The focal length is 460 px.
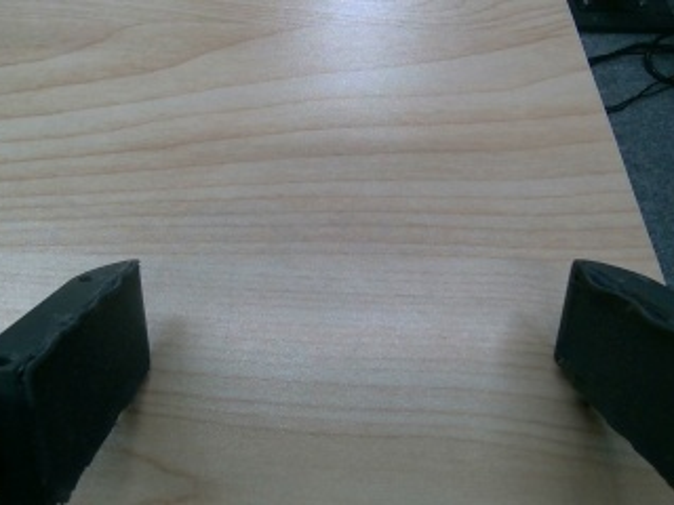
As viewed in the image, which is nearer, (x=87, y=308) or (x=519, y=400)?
(x=87, y=308)

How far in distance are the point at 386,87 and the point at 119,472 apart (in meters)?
0.123

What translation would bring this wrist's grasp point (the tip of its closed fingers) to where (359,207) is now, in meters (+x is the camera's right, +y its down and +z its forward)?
(0.003, -0.020, 0.007)

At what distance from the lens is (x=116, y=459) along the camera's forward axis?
0.089 m

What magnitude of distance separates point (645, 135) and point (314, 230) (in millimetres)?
1236

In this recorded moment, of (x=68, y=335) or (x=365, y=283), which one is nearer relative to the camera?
(x=68, y=335)

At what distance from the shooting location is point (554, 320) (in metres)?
0.108

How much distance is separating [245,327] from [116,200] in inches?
1.98

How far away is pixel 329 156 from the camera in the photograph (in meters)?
0.127

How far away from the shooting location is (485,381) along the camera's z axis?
101 millimetres

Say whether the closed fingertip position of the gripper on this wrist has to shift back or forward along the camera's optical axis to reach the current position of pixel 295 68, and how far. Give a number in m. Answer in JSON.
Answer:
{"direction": "forward", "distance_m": 0.030}

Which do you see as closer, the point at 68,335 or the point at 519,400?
the point at 68,335

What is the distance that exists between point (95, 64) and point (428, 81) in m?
0.105

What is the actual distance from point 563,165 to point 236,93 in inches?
3.78

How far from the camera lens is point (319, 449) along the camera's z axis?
0.093 metres

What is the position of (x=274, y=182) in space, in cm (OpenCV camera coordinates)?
(-1.7, -1.9, 12.2)

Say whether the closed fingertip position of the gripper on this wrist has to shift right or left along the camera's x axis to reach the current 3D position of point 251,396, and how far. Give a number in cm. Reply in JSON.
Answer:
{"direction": "left", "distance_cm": 2.1}

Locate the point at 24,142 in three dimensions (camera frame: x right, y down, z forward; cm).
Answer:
(-8.9, -3.2, 12.5)

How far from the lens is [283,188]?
12.2 centimetres

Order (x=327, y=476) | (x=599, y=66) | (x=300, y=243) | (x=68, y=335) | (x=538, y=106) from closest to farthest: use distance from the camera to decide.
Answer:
(x=68, y=335), (x=327, y=476), (x=300, y=243), (x=538, y=106), (x=599, y=66)

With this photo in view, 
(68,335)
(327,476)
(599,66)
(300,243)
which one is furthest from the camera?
(599,66)

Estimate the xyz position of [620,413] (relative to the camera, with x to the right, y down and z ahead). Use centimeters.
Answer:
(4.6, 2.7, 7.7)

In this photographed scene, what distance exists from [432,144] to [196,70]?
0.076 meters

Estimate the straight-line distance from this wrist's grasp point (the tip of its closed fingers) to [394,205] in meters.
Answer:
0.026

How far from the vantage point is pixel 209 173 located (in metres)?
0.123

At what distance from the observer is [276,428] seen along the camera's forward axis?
9.4 cm

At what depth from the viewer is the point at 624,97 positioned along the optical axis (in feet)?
3.750
